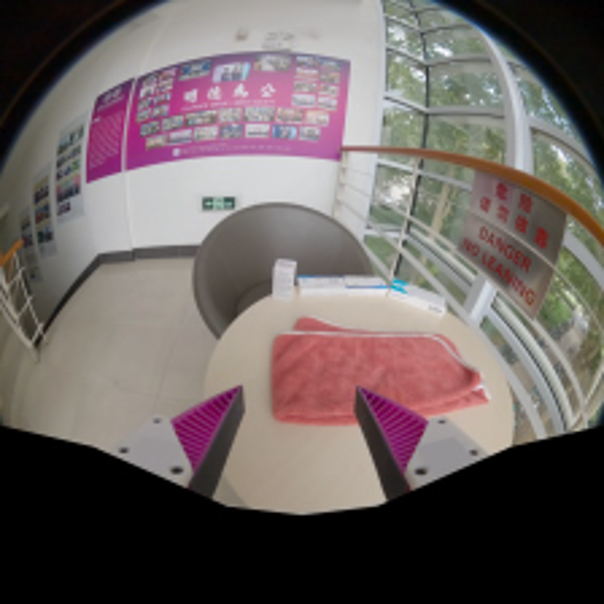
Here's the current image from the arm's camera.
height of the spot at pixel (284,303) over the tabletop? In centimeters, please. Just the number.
0.0
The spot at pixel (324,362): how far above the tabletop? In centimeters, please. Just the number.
1.9
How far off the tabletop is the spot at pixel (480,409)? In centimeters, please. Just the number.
0.0
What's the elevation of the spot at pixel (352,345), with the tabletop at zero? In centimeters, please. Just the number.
2.0
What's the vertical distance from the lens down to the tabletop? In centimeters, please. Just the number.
28.8
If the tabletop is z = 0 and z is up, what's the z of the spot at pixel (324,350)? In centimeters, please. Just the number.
1.9
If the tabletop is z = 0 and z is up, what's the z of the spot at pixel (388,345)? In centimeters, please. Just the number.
2.1
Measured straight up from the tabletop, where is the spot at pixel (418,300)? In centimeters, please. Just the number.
1.6
